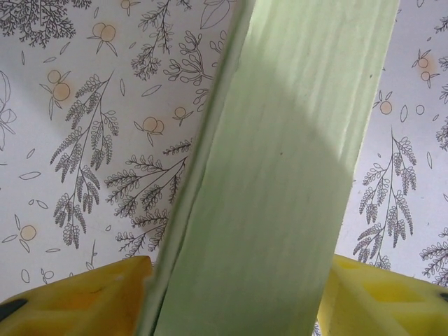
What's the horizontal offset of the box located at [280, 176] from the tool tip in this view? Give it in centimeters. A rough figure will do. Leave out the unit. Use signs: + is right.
1
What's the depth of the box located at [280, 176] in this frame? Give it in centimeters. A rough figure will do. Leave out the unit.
6
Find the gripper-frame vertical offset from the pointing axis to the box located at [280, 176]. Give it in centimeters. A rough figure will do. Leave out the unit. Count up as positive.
4
